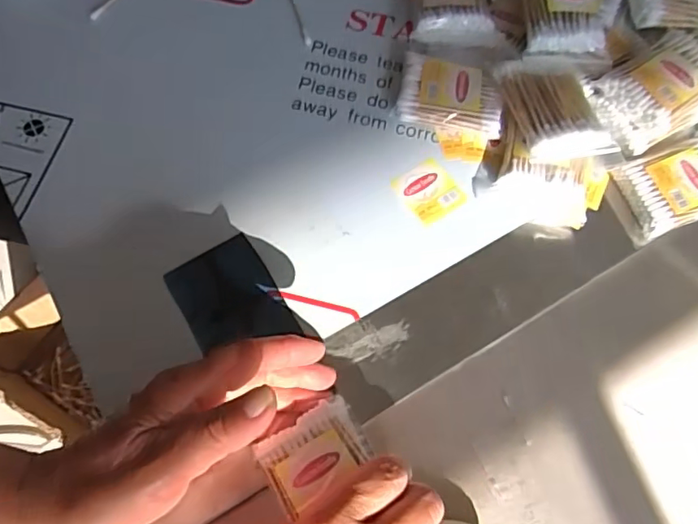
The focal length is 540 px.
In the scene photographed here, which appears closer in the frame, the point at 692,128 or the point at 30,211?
the point at 30,211

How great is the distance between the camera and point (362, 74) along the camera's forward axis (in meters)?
0.412

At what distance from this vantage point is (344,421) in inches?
12.03

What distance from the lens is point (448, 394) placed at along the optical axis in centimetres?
75.1

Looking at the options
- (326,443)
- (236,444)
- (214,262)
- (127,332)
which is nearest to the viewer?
(236,444)

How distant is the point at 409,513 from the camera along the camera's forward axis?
0.262m

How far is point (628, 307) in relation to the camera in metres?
0.803

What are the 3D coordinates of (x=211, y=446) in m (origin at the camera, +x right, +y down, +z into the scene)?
(-0.058, 0.078, 0.228)

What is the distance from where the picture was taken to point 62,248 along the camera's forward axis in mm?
364

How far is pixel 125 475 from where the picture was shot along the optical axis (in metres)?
0.216

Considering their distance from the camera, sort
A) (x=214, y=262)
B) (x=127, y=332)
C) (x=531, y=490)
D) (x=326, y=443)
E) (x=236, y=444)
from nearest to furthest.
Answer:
(x=236, y=444), (x=326, y=443), (x=214, y=262), (x=127, y=332), (x=531, y=490)

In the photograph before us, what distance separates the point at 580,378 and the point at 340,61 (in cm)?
59.0

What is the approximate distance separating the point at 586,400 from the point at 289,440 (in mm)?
611

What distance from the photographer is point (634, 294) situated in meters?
0.807

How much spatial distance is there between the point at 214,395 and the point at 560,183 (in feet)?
0.858

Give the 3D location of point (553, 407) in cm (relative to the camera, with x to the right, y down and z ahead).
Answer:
(29.1, 20.6, 76.3)

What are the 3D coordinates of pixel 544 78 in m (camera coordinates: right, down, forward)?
(0.137, -0.128, 0.377)

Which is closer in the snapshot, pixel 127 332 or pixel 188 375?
pixel 188 375

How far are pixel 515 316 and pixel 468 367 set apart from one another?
0.425 metres

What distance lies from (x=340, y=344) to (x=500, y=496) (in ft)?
1.712

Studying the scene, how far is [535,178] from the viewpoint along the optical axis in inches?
14.40

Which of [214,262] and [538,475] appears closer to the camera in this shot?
[214,262]

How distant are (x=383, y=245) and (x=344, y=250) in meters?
0.027
